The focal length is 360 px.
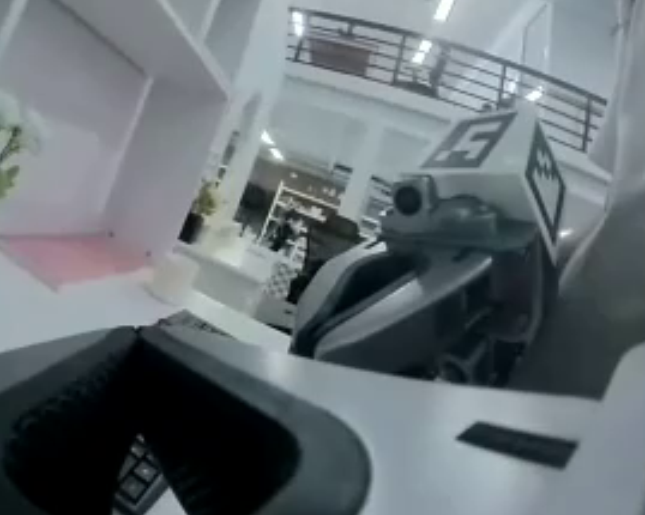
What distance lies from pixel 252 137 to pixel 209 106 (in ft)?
3.92

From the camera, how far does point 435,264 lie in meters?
0.21

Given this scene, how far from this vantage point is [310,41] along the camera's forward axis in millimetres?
4179

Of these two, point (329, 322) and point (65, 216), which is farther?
point (65, 216)

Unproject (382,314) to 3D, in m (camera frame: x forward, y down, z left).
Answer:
(0.181, 0.026, -0.027)

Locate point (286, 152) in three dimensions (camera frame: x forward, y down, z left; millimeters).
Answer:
(4591, -1310, 398)

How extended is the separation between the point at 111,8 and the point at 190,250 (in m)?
1.05

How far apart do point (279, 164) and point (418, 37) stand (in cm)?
234.9

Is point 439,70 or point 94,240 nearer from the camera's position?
point 94,240

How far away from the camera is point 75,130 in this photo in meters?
0.62

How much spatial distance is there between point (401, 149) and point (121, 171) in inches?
151.25

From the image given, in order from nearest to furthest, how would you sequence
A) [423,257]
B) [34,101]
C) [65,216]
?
[423,257], [34,101], [65,216]

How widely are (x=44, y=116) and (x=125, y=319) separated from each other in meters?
0.43

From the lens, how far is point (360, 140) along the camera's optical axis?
432.4 cm

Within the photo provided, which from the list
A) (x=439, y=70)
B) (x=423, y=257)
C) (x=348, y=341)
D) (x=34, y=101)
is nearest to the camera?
(x=348, y=341)

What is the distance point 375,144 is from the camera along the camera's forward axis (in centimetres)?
425.8

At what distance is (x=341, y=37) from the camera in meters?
4.16

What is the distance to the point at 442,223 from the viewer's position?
22.8 cm

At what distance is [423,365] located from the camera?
190mm

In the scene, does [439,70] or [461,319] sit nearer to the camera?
[461,319]

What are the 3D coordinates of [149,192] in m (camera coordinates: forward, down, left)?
(0.874, -0.158, 0.440)

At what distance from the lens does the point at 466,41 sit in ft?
14.89

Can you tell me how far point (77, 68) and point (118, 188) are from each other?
389 millimetres
